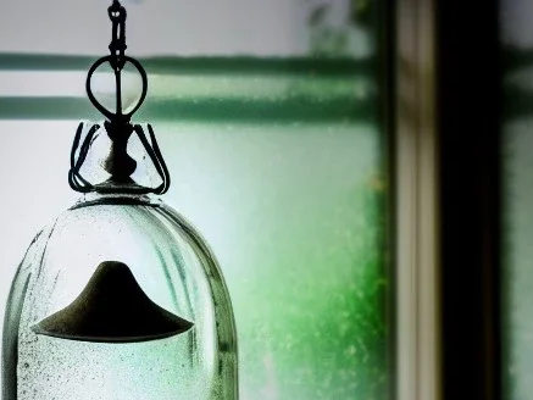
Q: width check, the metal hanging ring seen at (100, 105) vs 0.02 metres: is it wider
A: Yes
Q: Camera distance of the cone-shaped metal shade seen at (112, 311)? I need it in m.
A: Somewhere near 0.856 metres.
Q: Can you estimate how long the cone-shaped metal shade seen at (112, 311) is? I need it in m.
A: Roughly 0.094 metres.
